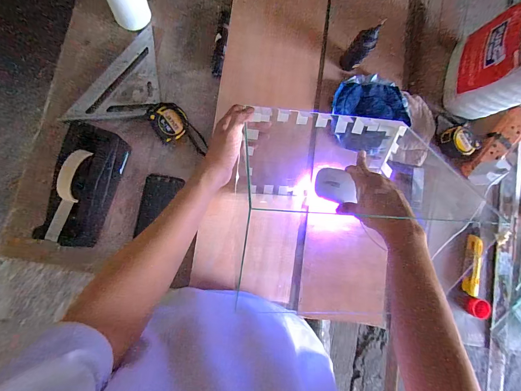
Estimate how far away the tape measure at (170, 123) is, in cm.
54.8
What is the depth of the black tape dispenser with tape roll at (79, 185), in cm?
48.3
